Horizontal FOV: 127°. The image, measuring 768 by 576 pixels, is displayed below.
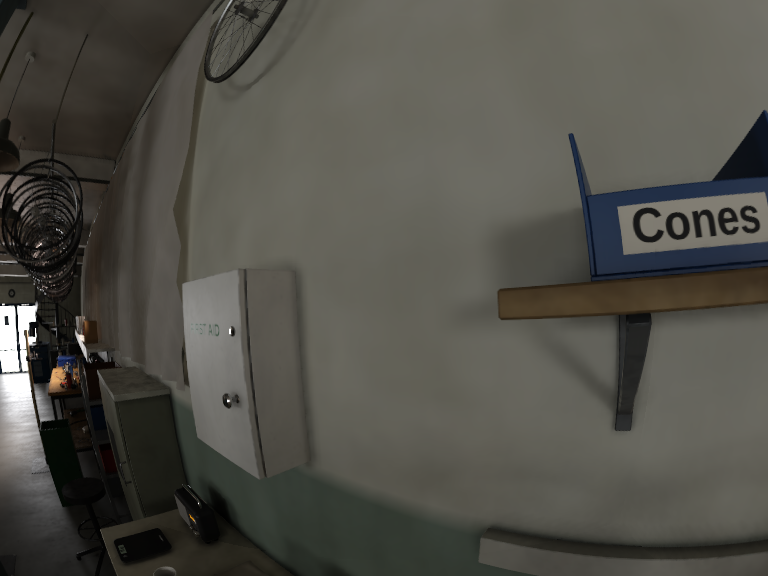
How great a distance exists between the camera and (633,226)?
18.7 centimetres

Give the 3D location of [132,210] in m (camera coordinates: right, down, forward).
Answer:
(-1.686, -0.520, 1.856)

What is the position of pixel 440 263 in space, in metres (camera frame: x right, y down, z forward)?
(0.091, -0.039, 0.550)

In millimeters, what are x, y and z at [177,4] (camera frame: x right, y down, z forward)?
(-1275, -1750, 1351)

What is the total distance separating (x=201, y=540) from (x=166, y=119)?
6.580 feet

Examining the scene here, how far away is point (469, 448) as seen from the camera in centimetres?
51.2

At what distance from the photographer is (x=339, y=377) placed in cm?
69.0

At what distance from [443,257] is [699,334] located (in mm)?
403

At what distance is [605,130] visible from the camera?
381 millimetres

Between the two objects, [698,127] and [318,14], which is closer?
[698,127]

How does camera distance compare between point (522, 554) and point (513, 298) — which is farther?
point (522, 554)

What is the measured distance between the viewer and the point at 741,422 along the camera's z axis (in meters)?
0.255

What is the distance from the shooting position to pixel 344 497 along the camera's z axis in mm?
689

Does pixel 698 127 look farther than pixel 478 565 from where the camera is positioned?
No

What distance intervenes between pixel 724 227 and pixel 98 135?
4.294m

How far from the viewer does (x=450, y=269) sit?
53.9 centimetres

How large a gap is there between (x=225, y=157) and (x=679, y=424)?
133.1 centimetres

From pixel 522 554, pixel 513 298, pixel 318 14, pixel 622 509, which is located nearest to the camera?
pixel 513 298

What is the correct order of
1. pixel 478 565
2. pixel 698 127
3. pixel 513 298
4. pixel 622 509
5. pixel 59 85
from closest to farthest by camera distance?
pixel 513 298
pixel 698 127
pixel 622 509
pixel 478 565
pixel 59 85

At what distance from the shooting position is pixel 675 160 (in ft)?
1.055

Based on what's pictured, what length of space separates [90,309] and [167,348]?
487.9 centimetres

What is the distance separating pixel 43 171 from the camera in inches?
93.61

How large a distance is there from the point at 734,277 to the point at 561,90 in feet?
1.345
